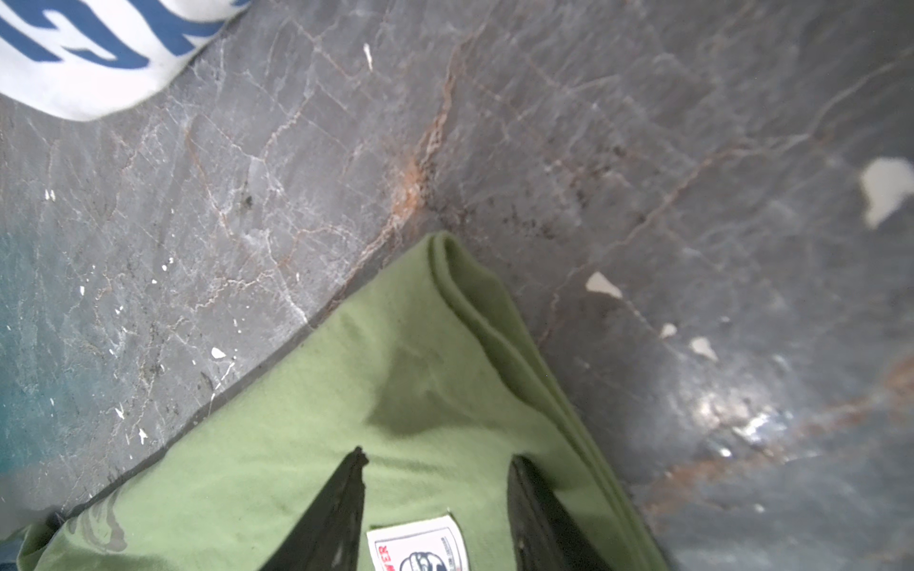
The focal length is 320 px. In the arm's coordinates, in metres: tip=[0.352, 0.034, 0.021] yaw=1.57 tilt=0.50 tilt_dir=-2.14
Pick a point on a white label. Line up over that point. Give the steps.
White label: at (421, 544)
Spot straight below the gripper: (443, 456)
Gap right in the picture ~ -0.010 m
Gap up in the picture ~ -0.037 m
Picture right, in the arm's axes = (cos(yaw), sin(yaw)) = (cos(1.57), sin(1.57)) = (0.001, 1.000)
Picture up, in the arm's axes = (-sin(yaw), cos(yaw)) = (-1.000, 0.001)
Move = gap right * picture right + gap up * picture up = -0.010 * (0.001, 1.000) + (-0.037) * (-1.000, 0.001) = (0.037, -0.010) m
Goal = tip + move = (0.352, 0.034) + (0.037, -0.010) = (0.389, 0.024) m
Length of the move = sqrt(0.037**2 + (-0.010)**2) = 0.038 m
Lined up already (within 0.02 m)? 0.038 >= 0.02, so no
